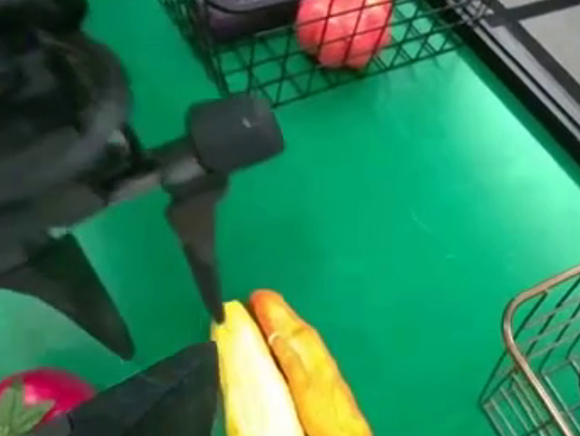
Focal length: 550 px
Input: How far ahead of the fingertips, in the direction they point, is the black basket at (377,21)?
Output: Approx. 15.6 in
